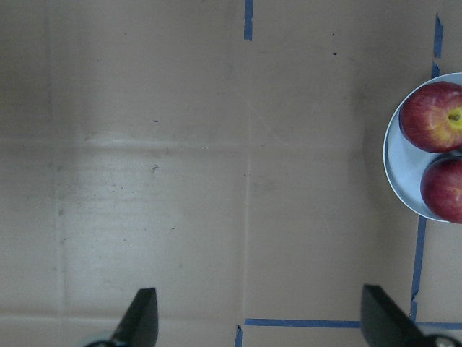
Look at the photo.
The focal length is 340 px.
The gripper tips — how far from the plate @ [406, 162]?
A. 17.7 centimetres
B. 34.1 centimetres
B
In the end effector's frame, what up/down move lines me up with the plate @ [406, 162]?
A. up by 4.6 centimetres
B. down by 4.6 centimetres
A
